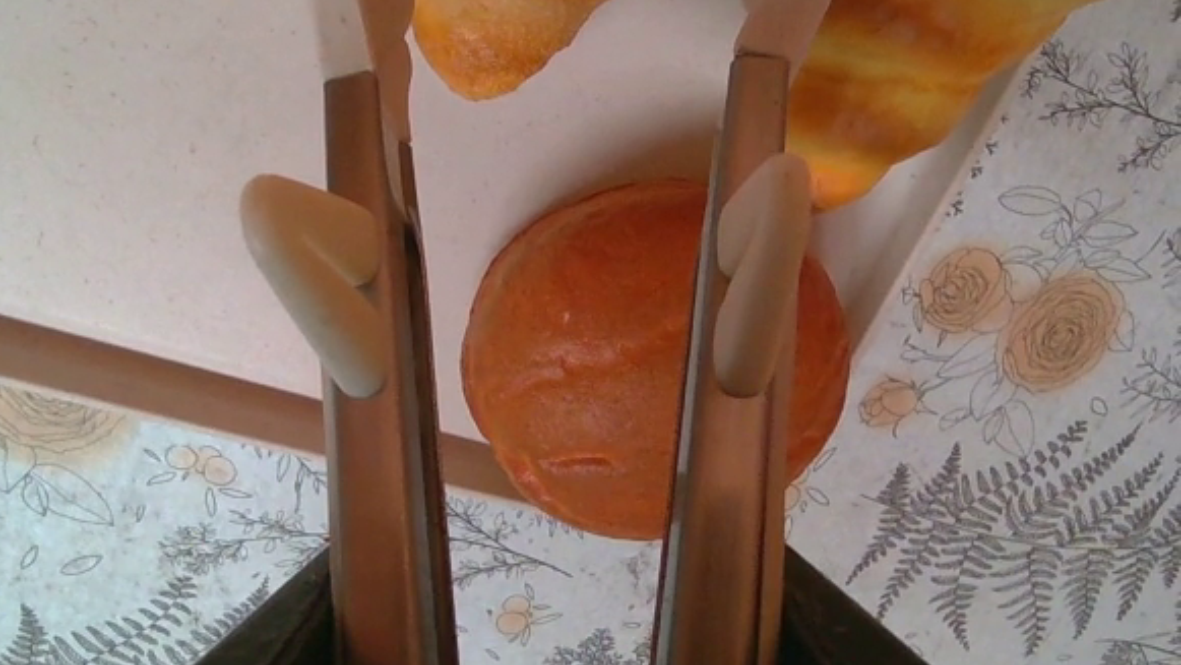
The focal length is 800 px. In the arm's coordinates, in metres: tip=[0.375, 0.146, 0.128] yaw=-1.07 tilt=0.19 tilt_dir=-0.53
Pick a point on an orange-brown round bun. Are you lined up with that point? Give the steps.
Orange-brown round bun: at (643, 354)
Going straight down, the gripper lands at: (478, 312)
Offset right in the image ~ 0.032 m
Offset up in the image ~ -0.005 m
Image right, in the arm's axes = (cos(yaw), sin(yaw)) = (cos(-1.07), sin(-1.07)) = (0.480, -0.877)
Image up, in the arm's axes = (-sin(yaw), cos(yaw)) = (0.877, 0.480)
Move = offset right * image right + offset up * image up = 0.032 * (0.480, -0.877) + (-0.005) * (0.877, 0.480) = (0.011, -0.030) m
Target = tip + move = (0.375, 0.146) + (0.011, -0.030) = (0.386, 0.116) m
Length of the move = sqrt(0.011**2 + (-0.030)**2) = 0.032 m
Lined up (within 0.02 m)? 0.032 >= 0.02, so no
